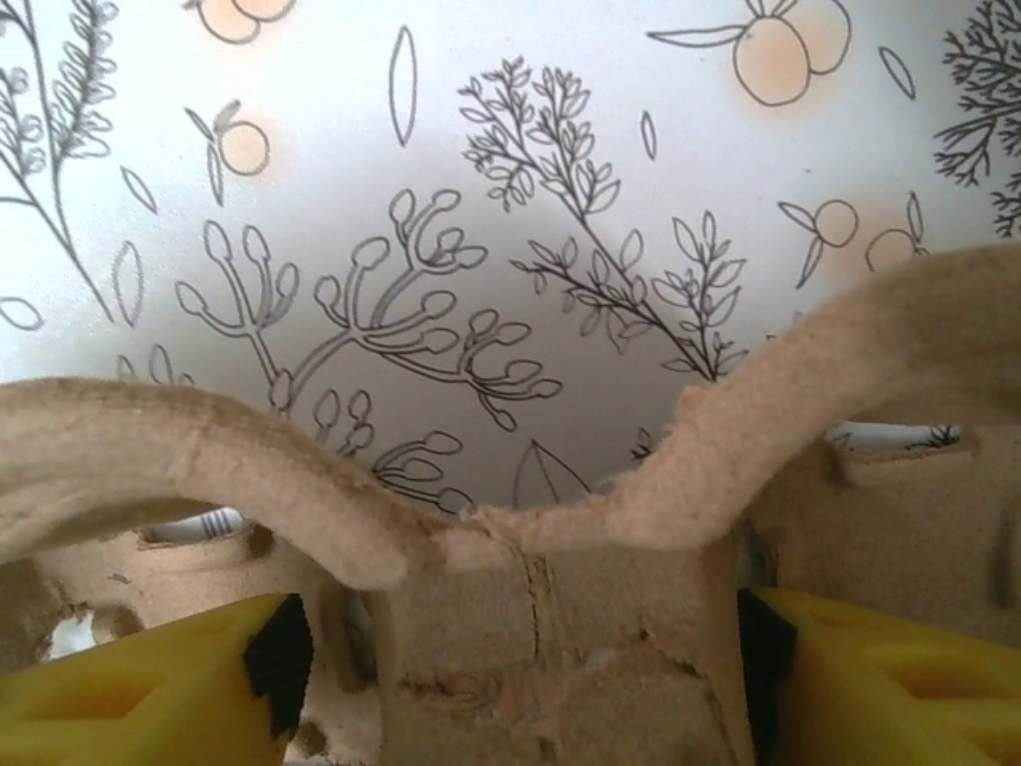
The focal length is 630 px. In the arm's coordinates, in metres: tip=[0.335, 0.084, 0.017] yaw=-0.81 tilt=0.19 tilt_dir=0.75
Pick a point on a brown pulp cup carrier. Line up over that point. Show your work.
Brown pulp cup carrier: at (565, 634)
Spot straight below the gripper: (523, 620)
Gap right in the image ≈ 0.005 m
Gap up in the image ≈ 0.012 m (measured parallel to the ground, though from here the point appears below the landing spot)
Image right, in the arm's axes = (cos(yaw), sin(yaw)) = (cos(-0.81), sin(-0.81)) = (0.689, -0.724)
Image up, in the arm's axes = (-sin(yaw), cos(yaw)) = (0.724, 0.689)
Move = gap right × image right + gap up × image up = 0.005 × (0.689, -0.724) + 0.012 × (0.724, 0.689) = (0.012, 0.005) m
Target = tip + move = (0.335, 0.084) + (0.012, 0.005) = (0.347, 0.089) m
Distance to move = √(0.012² + 0.005²) = 0.013 m
Already lined up (within 0.02 m)? 0.013 < 0.02, so yes
